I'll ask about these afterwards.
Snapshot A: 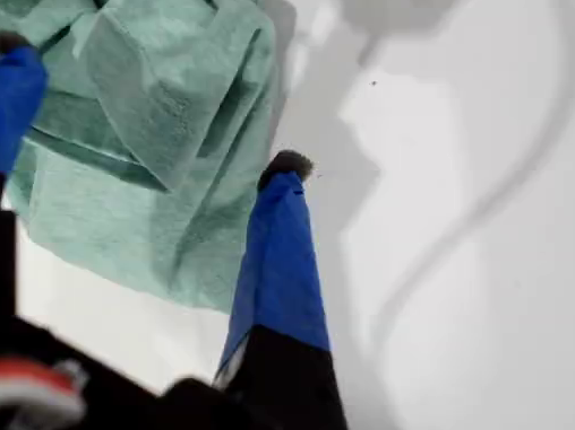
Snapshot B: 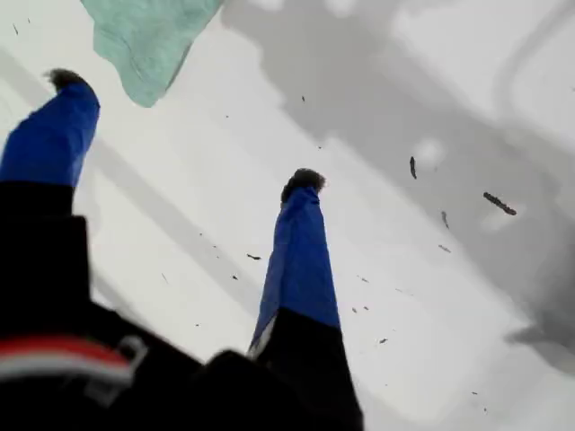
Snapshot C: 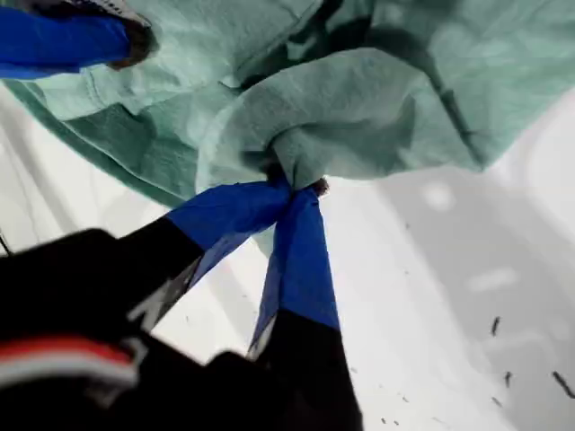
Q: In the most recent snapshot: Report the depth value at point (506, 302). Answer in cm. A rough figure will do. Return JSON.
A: {"answer_cm": 22}
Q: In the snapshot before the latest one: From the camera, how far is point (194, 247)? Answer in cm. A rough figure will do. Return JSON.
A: {"answer_cm": 32}
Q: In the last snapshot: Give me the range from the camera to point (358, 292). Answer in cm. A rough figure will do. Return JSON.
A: {"answer_cm": 26}
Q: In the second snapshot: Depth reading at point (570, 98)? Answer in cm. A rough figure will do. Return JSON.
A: {"answer_cm": 16}
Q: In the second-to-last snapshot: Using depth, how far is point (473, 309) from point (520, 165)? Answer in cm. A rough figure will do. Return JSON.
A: {"answer_cm": 8}
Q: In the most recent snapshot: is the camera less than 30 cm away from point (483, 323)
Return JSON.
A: {"answer": true}
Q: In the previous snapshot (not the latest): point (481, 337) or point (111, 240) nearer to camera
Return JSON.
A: {"answer": "point (481, 337)"}
